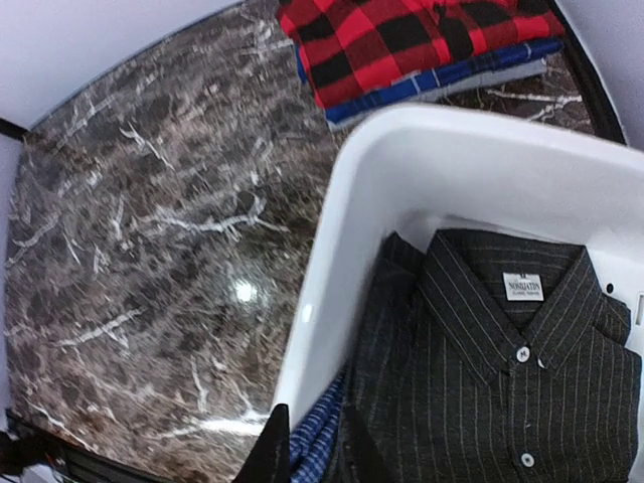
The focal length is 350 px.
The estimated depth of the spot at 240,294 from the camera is 0.369 metres.
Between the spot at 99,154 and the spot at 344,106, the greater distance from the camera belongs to the spot at 99,154.
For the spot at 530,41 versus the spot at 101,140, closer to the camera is the spot at 530,41.
